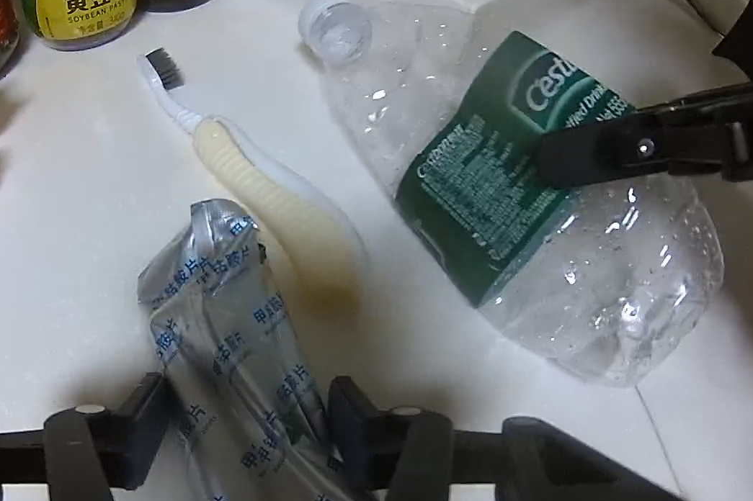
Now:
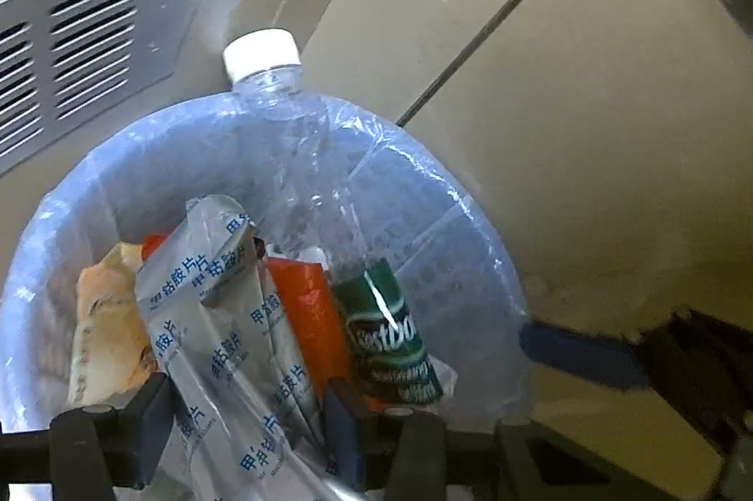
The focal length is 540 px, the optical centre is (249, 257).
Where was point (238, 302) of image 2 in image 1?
moved
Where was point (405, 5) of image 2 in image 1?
out of view
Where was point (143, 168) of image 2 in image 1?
out of view
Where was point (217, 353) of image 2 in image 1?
moved
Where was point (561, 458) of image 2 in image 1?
on the gripper
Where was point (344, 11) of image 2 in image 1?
out of view
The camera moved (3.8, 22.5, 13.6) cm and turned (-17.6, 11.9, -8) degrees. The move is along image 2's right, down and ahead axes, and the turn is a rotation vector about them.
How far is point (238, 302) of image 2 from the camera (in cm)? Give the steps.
Match in image 1: it moved, so can't triangulate
Estimated depth ~ 14.8 cm
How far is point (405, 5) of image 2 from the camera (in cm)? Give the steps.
Match in image 1: out of view, so can't triangulate
Estimated depth ~ 20.4 cm
